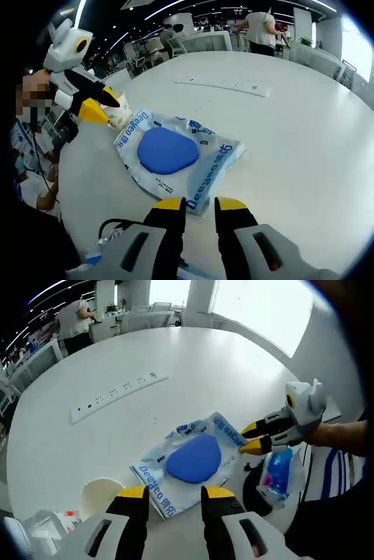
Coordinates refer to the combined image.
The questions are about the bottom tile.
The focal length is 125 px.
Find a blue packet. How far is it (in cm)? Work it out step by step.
Pixel: (190, 461)
Edge pixels: (182, 444), (210, 477)
Apparent span = √((210 - 182)² + (477 - 444)²) = 43 px
Real span ≈ 7.9 cm
Depth = focal length · real span / apparent span = 125 · 7.9 / 43 = 23.0 cm
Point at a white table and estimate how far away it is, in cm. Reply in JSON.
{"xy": [192, 356], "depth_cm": 45.0}
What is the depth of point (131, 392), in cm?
29.9
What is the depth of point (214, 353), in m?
0.508
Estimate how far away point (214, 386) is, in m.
0.352
